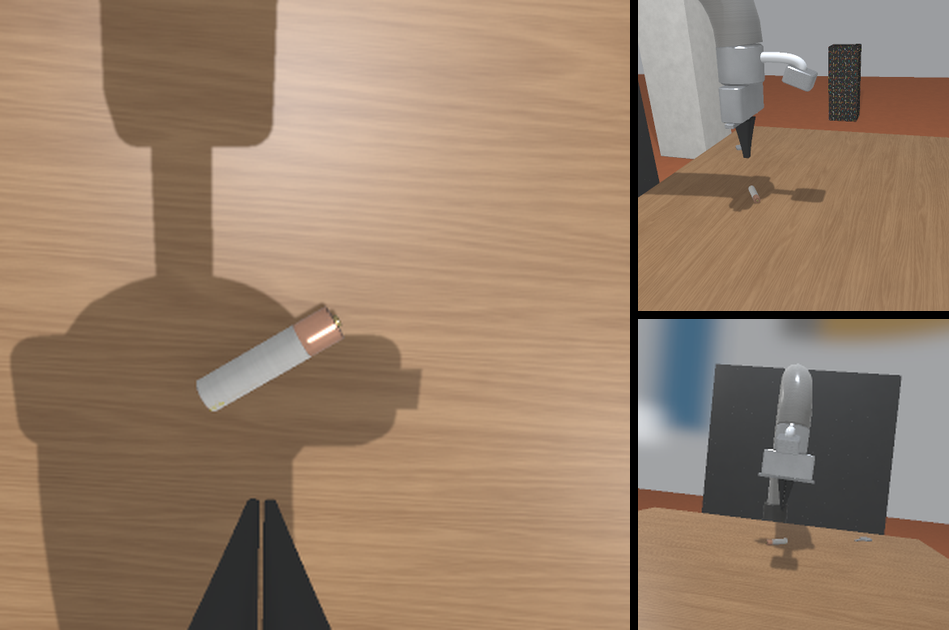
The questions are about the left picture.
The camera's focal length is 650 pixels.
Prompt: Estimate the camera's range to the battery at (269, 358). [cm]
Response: roughly 18.2cm

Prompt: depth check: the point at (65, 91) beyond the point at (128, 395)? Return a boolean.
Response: false

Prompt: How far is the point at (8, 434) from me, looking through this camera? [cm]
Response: roughly 19.2cm

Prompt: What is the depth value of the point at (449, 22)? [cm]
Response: roughly 16.7cm

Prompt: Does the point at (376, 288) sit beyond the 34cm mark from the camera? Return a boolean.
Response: false

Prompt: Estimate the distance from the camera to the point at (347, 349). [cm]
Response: roughly 19.4cm

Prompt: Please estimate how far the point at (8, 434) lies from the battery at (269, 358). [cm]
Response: roughly 8.6cm

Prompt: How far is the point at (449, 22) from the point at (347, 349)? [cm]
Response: roughly 9.0cm

